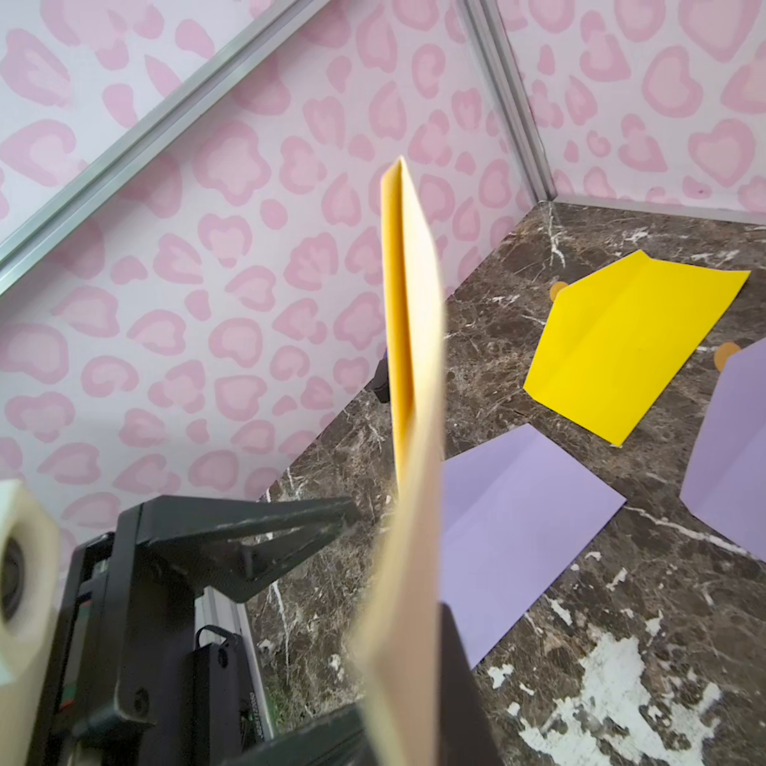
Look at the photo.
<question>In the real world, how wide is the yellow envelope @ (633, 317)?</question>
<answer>14.4cm</answer>
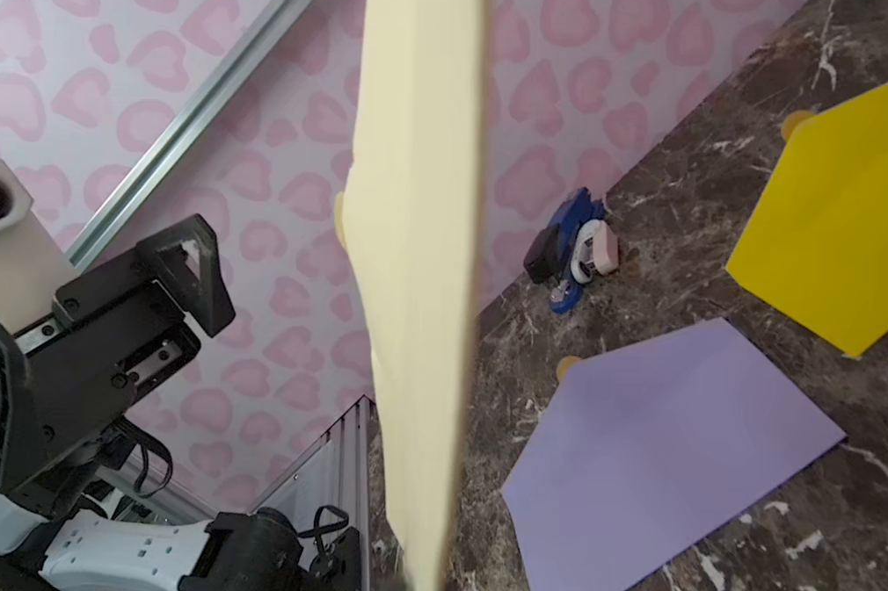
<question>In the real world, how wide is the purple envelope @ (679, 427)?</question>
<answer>14.4cm</answer>
